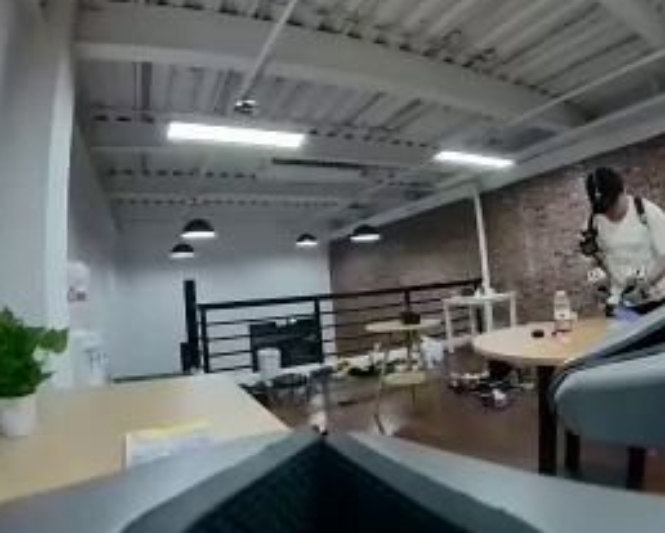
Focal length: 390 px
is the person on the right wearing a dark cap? yes, a dark cap
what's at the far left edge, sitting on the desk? It's a green leafy plant in a white pot.
The spot at pixel (491,243) is less than 950 cm from camera, true? yes
At what distance from the camera does the point at (166,436) appear? Use cm. ~74 cm
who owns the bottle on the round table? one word Unknown
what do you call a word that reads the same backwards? a palindrome
